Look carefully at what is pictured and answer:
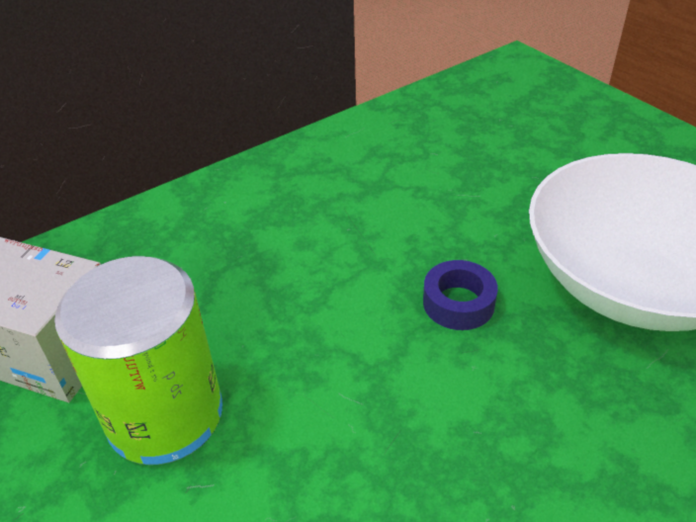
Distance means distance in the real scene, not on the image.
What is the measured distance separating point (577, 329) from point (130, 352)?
304 mm

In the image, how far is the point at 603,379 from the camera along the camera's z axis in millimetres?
462

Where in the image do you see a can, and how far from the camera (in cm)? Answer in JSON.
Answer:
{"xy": [142, 357], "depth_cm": 35.5}

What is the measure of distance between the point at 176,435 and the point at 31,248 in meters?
0.17

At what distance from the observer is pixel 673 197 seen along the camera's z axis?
54.4 centimetres

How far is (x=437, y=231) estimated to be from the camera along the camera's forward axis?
1.873ft

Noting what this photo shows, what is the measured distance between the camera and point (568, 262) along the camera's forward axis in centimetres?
52.8

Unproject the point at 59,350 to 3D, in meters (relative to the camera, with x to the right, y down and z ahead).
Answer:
(-0.180, 0.056, 0.436)

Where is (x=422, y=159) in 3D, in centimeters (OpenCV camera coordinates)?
(6.9, -9.3, 64.4)

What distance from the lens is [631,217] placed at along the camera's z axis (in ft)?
1.82

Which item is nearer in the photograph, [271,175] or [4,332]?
[4,332]

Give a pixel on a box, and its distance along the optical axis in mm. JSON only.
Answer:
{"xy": [7, 310], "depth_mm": 426}

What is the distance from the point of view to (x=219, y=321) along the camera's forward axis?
507 mm

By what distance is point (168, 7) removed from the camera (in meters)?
0.90

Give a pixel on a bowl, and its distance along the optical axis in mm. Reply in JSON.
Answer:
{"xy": [639, 239], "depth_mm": 549}

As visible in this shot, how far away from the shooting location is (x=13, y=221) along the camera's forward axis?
937 mm

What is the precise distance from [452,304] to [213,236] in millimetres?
209

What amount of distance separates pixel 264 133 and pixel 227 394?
0.71 metres

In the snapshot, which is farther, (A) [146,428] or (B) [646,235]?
(B) [646,235]

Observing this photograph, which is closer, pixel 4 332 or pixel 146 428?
pixel 146 428
